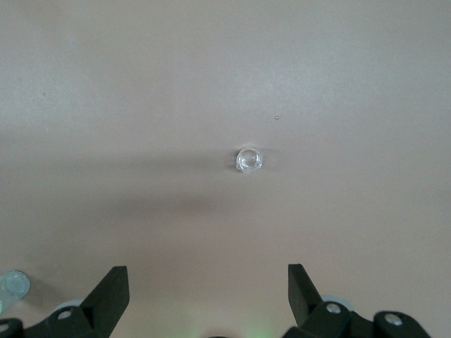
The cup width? I'd say 5.7 cm.
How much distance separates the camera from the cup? Depth: 59.8 cm.
